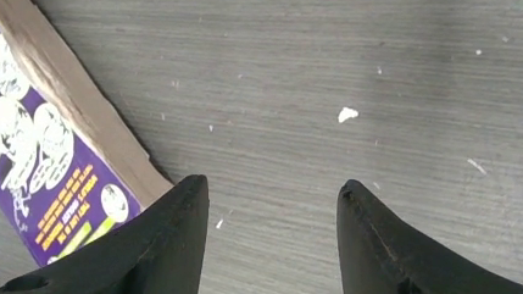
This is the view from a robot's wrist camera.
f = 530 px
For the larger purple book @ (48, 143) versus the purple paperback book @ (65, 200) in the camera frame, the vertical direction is up.
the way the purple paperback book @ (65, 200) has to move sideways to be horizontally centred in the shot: right.
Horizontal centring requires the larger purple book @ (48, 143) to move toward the right.
